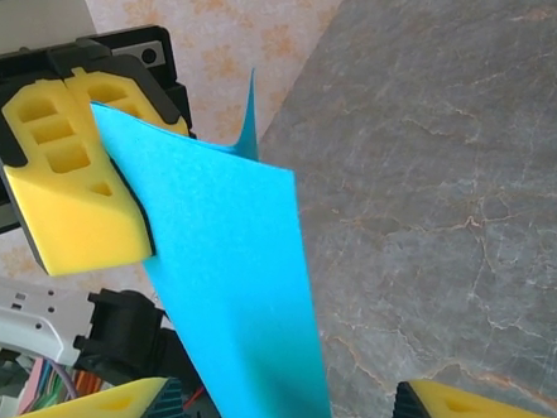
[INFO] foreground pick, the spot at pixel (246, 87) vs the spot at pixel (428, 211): The spot at pixel (428, 211)
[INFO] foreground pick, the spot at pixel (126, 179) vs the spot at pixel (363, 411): The spot at pixel (126, 179)
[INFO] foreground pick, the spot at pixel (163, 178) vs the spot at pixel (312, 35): The spot at pixel (163, 178)
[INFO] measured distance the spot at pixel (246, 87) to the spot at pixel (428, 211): 48 centimeters
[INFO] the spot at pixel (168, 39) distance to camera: 20 centimeters
